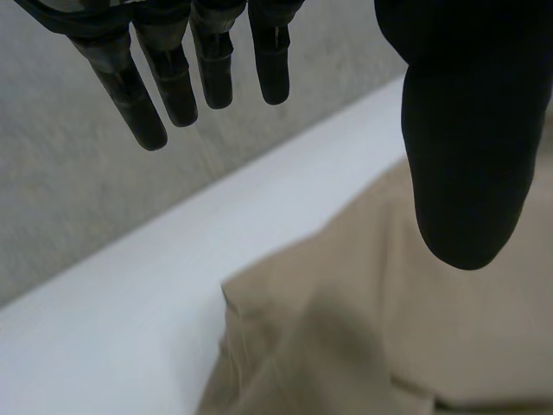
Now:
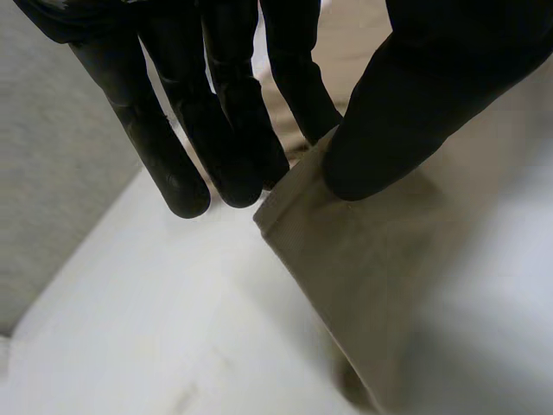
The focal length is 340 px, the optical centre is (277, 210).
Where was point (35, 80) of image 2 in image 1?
[101, 97]
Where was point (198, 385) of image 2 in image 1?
out of view
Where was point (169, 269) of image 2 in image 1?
[164, 358]
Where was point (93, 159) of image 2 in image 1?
[121, 188]
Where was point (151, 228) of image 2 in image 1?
[155, 290]
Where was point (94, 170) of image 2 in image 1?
[116, 199]
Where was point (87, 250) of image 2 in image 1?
[72, 281]
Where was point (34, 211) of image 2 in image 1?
[36, 219]
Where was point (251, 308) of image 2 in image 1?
out of view
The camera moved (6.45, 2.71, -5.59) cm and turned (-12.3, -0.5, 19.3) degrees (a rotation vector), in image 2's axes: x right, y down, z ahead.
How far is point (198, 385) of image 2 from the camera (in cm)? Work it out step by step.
Same point in image 1: out of view, so can't triangulate
Estimated depth: about 27.1 cm
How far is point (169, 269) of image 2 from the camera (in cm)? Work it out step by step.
Same point in image 1: (164, 358)
Lens distortion: small
Corrected for the turn = (164, 358) rotated by (12.3, 0.5, -19.3) degrees = (215, 304)
Disparity in x = 215 - 169 = 46 px
Pixels from centre = 215 - 277 = -62 px
Depth = (focal length * move right - pixels from centre * move ahead) / disparity = (340 * 6.45 - (-62) * (-5.59)) / 46 = (2193 - 346.58) / 46 = 1846.42 / 46 = 40.1 cm
